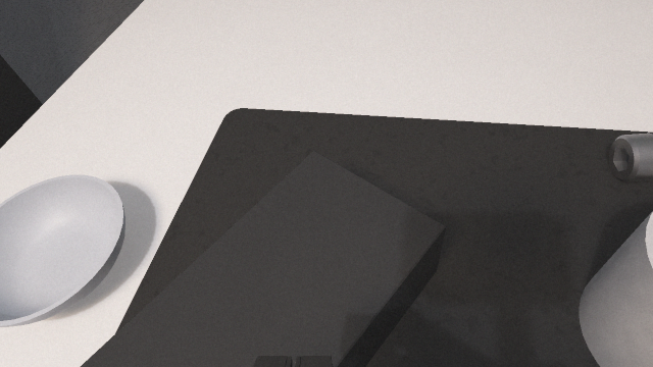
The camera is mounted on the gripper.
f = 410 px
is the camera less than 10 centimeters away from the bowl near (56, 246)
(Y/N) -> N
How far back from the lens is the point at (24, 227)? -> The camera is separated from the point at (24, 227) by 29.7 centimeters.
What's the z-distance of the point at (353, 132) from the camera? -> The z-distance from the camera to the point at (353, 132) is 33.6 centimeters.
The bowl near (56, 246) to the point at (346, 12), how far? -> The real-world distance between the bowl near (56, 246) and the point at (346, 12) is approximately 35.0 centimeters.
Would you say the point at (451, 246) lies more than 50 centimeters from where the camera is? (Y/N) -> N
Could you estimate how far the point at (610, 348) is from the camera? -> In camera coordinates, the point at (610, 348) has a depth of 20.0 centimeters.
